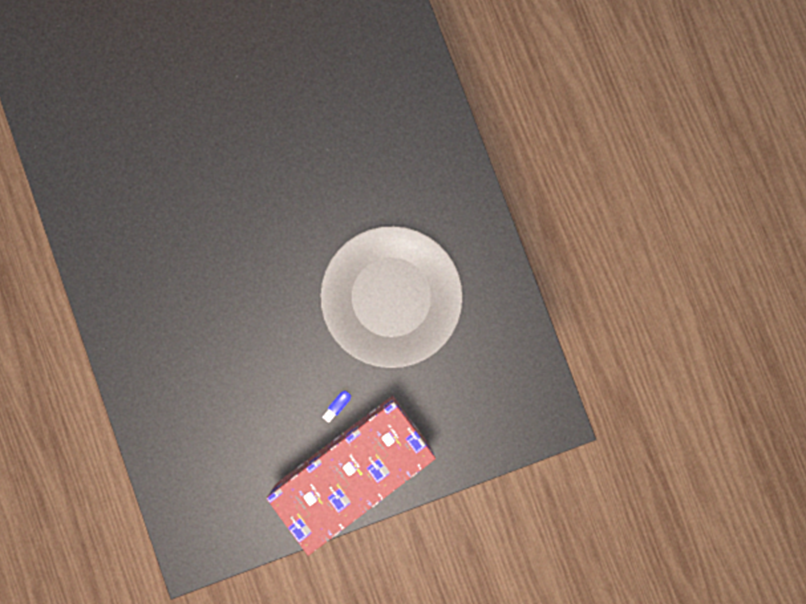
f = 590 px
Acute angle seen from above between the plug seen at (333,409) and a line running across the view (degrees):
50
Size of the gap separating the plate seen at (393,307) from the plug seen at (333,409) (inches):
2
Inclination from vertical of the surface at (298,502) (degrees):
90
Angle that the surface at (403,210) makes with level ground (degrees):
0
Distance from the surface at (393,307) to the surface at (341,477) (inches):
10
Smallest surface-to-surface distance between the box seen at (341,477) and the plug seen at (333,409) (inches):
1
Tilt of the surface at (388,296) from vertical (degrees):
90
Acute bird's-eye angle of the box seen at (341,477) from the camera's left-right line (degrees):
37
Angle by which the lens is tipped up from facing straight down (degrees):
3
